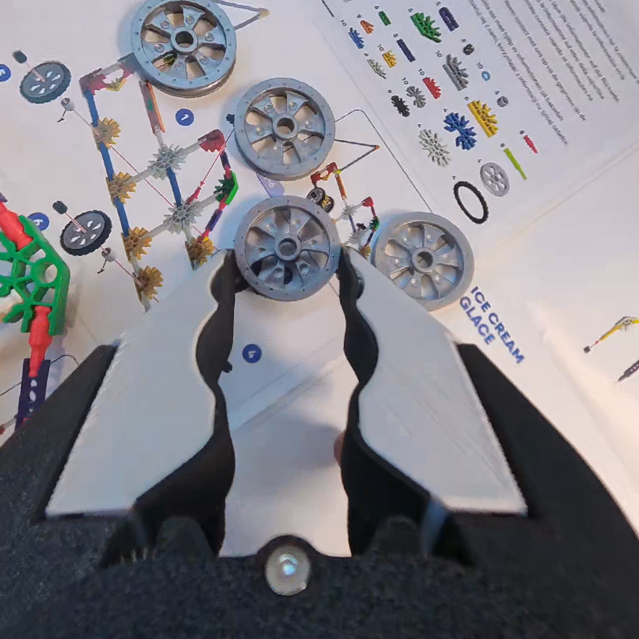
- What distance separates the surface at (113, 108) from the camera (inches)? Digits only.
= 5.7
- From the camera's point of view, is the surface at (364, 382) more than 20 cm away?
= no
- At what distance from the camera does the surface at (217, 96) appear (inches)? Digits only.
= 6.1
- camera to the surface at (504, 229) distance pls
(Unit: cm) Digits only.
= 18.0
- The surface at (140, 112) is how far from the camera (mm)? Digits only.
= 148
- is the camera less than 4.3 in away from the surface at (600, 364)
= no
